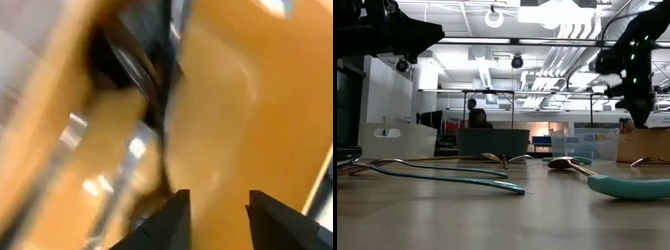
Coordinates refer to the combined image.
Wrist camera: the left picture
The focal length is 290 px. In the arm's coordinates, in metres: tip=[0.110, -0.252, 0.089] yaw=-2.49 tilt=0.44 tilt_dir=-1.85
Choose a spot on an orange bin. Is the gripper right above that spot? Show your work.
Orange bin: pixel (263, 114)
Where the gripper would land: (171, 168)
Offset right in the image ≈ 0.055 m
Offset up in the image ≈ 0.032 m
Image right, in the arm's axes = (cos(yaw), sin(yaw)) = (cos(-2.49), sin(-2.49)) = (-0.795, -0.606)
Image up, in the arm's axes = (-sin(yaw), cos(yaw)) = (0.606, -0.795)
Move = offset right * image right + offset up * image up = 0.055 * (-0.795, -0.606) + 0.032 * (0.606, -0.795) = (-0.024, -0.059) m
Target = tip + move = (0.110, -0.252) + (-0.024, -0.059) = (0.086, -0.311) m
Length of the move = sqrt((-0.024)^2 + (-0.059)^2) = 0.064 m
Lined up (within 0.02 m)? 0.064 >= 0.02, so no
